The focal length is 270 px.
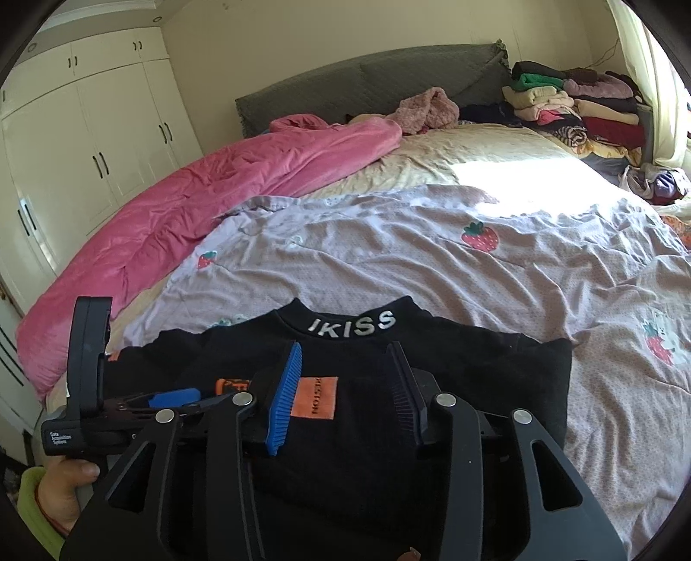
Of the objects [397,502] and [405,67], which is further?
[405,67]

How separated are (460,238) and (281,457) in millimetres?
353

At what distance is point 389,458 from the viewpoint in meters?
0.164

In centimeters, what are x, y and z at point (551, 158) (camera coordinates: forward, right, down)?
(59.1, 67.7, -40.8)

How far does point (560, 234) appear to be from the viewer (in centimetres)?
27.9

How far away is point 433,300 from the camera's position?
11.31 inches

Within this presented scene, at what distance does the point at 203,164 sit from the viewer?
0.936m

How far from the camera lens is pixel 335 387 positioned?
22.5cm

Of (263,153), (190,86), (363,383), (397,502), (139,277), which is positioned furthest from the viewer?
(190,86)

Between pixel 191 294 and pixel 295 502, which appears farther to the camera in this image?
pixel 191 294

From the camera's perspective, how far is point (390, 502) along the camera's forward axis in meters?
0.134

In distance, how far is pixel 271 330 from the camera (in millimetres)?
299

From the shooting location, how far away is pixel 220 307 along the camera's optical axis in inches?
15.38

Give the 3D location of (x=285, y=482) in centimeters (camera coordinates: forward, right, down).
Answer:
(16.0, -4.5, 15.5)

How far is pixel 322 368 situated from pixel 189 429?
188 millimetres

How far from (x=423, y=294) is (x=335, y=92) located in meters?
1.903

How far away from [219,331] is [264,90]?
2.215 m

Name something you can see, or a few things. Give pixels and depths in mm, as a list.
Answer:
- pink quilt [194, 216]: 702 mm
- black sweatshirt [475, 358]: 199 mm
- lilac sheet [432, 268]: 333 mm
- grey headboard [367, 82]: 1476 mm
